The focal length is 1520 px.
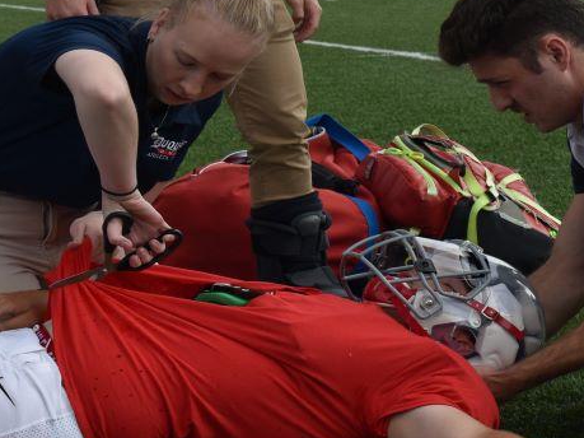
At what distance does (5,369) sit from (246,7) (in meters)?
0.89

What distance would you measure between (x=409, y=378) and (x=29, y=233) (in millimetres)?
1373

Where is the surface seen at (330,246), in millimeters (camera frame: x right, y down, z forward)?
(114, 81, 4530)

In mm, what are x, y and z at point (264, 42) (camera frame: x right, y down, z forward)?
(-60, -380, 3280)

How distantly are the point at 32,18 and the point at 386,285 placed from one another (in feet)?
42.7

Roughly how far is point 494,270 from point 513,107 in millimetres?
430

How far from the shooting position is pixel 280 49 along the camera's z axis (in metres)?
4.40

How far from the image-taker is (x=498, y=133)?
709 centimetres

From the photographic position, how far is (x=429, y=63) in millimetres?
10229

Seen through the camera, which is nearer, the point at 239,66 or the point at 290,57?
the point at 239,66

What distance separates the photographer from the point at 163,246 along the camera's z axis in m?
3.22

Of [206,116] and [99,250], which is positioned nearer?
[99,250]

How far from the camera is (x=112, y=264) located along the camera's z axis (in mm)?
3205

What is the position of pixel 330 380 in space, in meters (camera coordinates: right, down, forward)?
(0.08, 0.32, 3.02)

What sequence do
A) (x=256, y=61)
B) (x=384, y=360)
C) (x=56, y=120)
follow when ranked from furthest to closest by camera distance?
1. (x=256, y=61)
2. (x=56, y=120)
3. (x=384, y=360)

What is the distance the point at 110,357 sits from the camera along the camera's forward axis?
9.88 ft

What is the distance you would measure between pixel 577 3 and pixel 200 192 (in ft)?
5.59

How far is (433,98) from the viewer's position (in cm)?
835

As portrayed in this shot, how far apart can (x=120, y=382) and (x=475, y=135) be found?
428 cm

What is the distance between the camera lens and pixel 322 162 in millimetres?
4965

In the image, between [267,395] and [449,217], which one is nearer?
[267,395]

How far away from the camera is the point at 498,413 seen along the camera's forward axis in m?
3.03

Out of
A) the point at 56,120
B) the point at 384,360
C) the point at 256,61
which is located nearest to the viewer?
the point at 384,360
